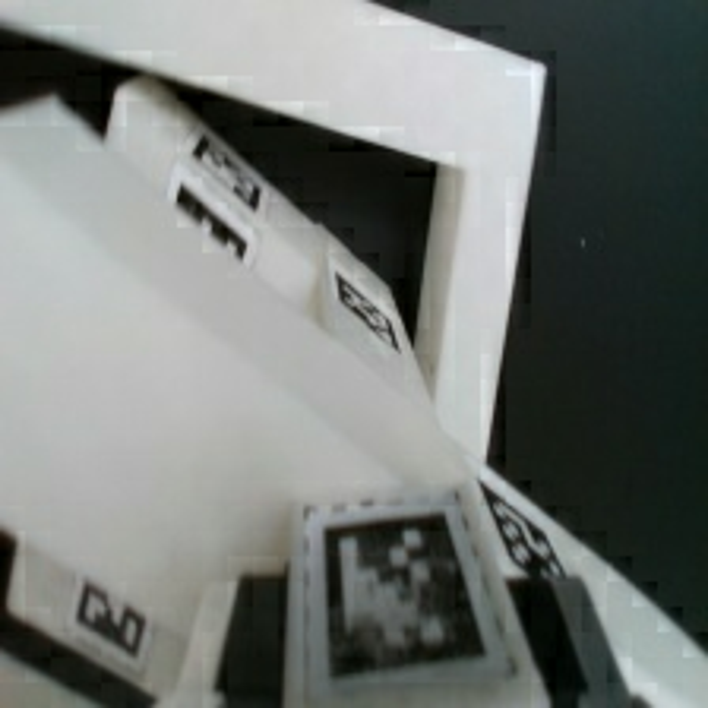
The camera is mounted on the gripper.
Depth reading at the surface at [14, 254] in cm?
Approx. 7.3 cm
Depth reading at the surface at [333, 428] in cm?
Approx. 8.4 cm
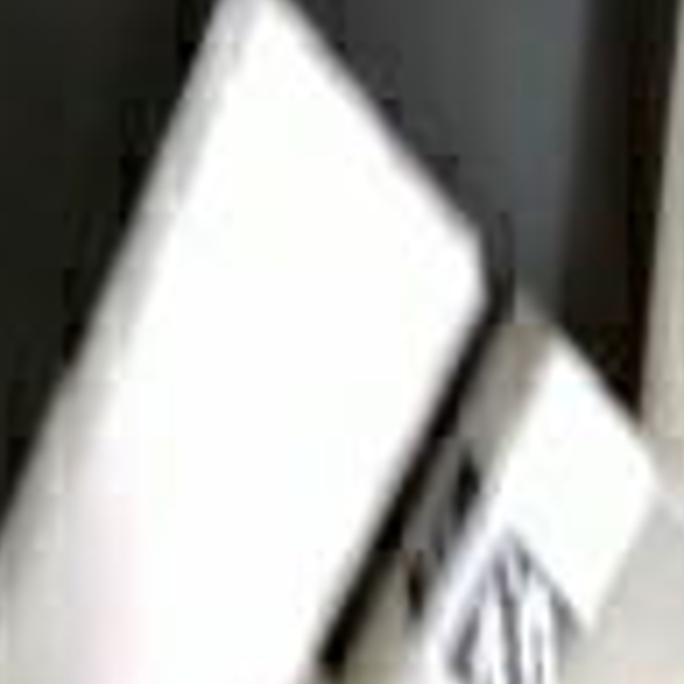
Depth reading at the surface at [419, 271] in cm?
Approx. 12.2 cm
Depth reading at the surface at [624, 342] in cm?
Approx. 23.2 cm
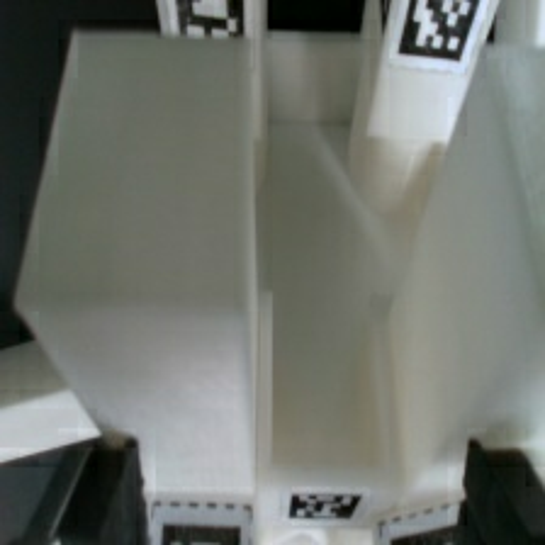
Depth reading at the surface at [30, 181] in cm?
Approx. 18.1 cm
Depth reading at the surface at [300, 23] in cm?
Approx. 16.0 cm
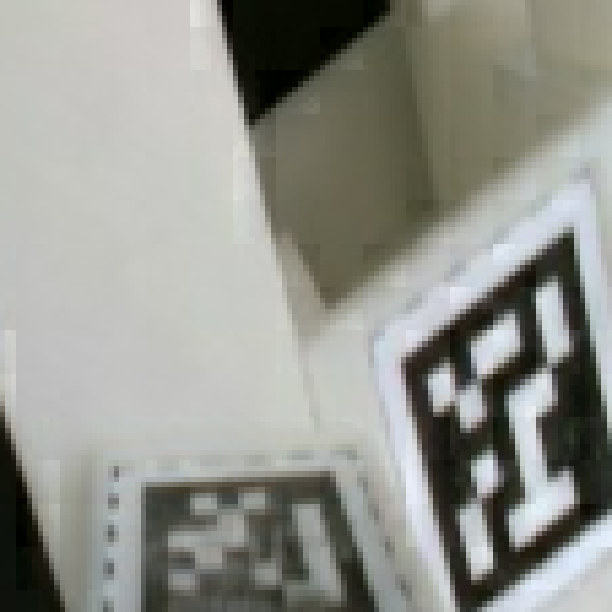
Depth reading at the surface at [311, 414] in cm?
Approx. 9.9 cm
Depth reading at the surface at [565, 538] in cm?
Approx. 10.7 cm
